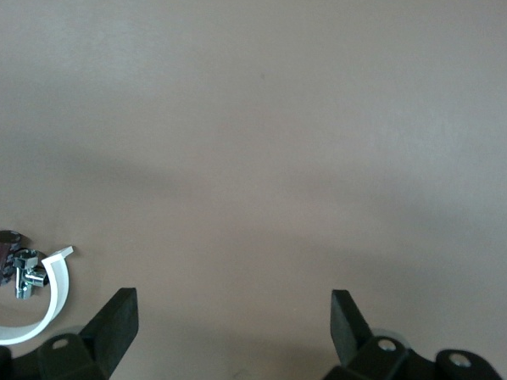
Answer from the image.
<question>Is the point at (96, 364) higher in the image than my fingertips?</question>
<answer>no</answer>
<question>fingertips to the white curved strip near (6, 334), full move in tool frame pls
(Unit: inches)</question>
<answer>12.0 inches to the left, 5.9 inches down and 9.3 inches forward</answer>
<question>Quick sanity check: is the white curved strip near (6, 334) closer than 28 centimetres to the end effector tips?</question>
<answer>no</answer>
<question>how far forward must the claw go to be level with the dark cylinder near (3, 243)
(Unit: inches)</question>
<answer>8.3 inches</answer>
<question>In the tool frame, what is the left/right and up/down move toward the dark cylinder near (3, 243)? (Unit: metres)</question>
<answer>0.281 metres to the left and 0.026 metres down</answer>
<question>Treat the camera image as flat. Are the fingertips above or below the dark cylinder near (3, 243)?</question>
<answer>below</answer>
